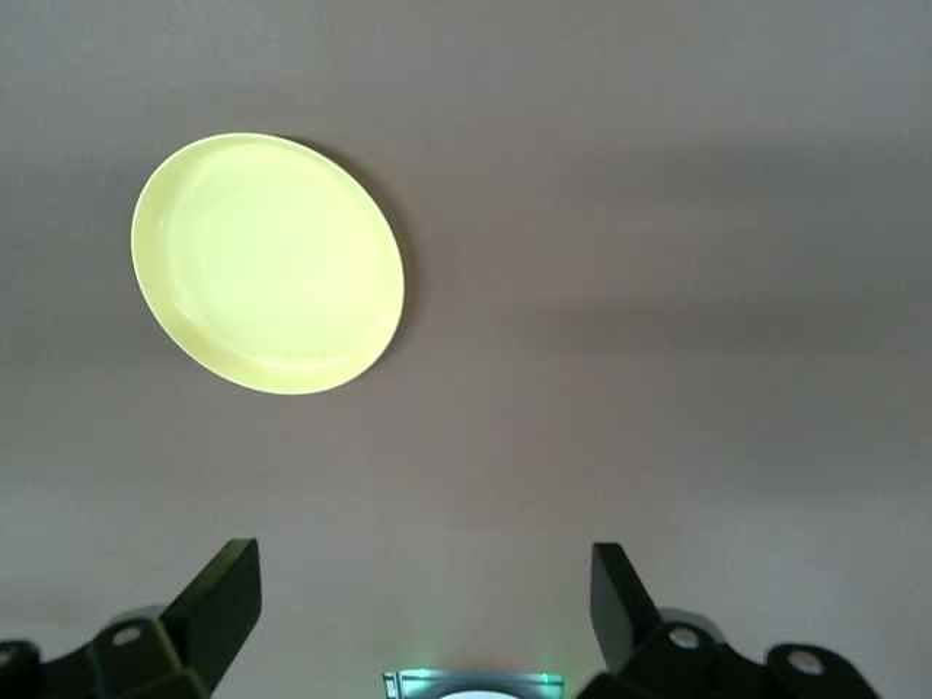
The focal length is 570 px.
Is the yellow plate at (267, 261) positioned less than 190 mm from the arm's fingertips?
no
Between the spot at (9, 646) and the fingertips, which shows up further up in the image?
the fingertips
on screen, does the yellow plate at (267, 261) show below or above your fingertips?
above
